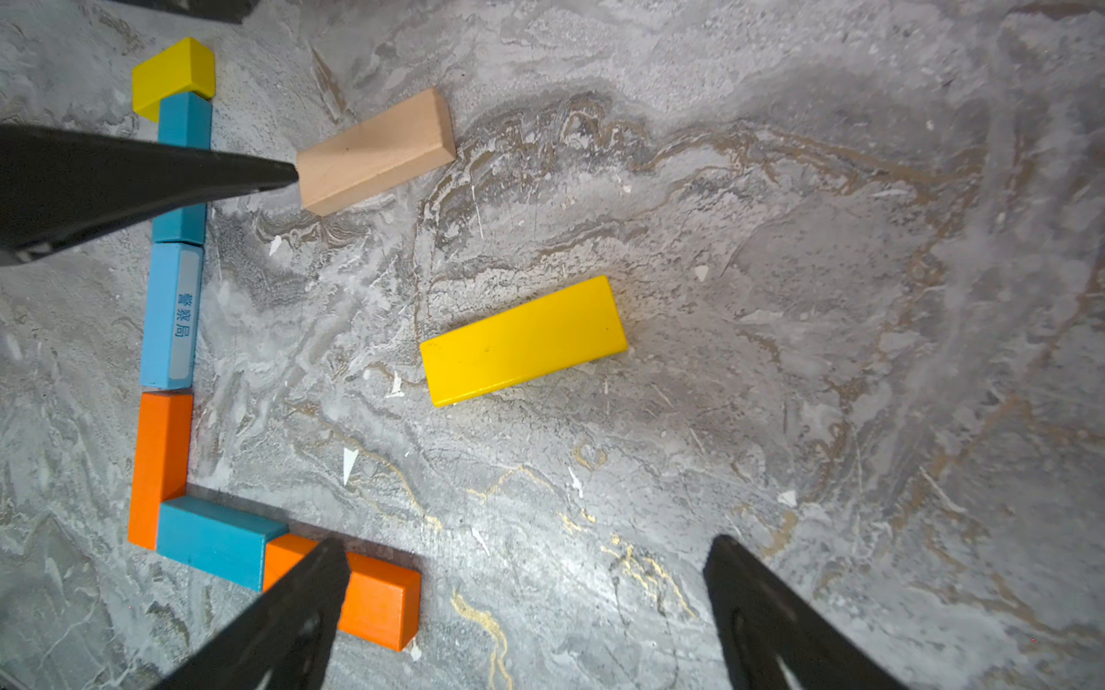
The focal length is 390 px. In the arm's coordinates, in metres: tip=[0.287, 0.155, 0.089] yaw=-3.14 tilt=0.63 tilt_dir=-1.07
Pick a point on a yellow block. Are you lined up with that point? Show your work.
Yellow block: pixel (561, 329)
Where the gripper would land if it went straight down: (592, 480)
Error right in the image: about -0.009 m
Error up in the image: about 0.061 m
Image right, in the arm's axes = (cos(yaw), sin(yaw)) = (cos(-3.14), sin(-3.14)) = (-1.000, -0.002)
Image up, in the arm's axes = (-sin(yaw), cos(yaw)) = (0.002, -1.000)
Move = error right * image right + error up * image up = -0.009 * (-1.000, -0.002) + 0.061 * (0.002, -1.000) = (0.009, -0.061) m
Goal = tip + move = (0.287, 0.155) + (0.009, -0.061) = (0.296, 0.094) m
Distance to move = sqrt(0.009^2 + (-0.061)^2) = 0.062 m
Lined up (within 0.02 m)? 0.062 >= 0.02, so no
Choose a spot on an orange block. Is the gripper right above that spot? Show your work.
Orange block: pixel (167, 408)
Where the gripper would land if it went straight down: (592, 480)
Error right in the image: about -0.263 m
Error up in the image: about 0.020 m
Image right, in the arm's axes = (cos(yaw), sin(yaw)) = (cos(-3.14), sin(-3.14)) = (-1.000, -0.002)
Image up, in the arm's axes = (-sin(yaw), cos(yaw)) = (0.002, -1.000)
Move = error right * image right + error up * image up = -0.263 * (-1.000, -0.002) + 0.020 * (0.002, -1.000) = (0.263, -0.019) m
Goal = tip + move = (0.287, 0.155) + (0.263, -0.019) = (0.550, 0.136) m
Distance to move = sqrt(0.263^2 + (-0.019)^2) = 0.264 m
Lined up (within 0.02 m)? 0.264 >= 0.02, so no
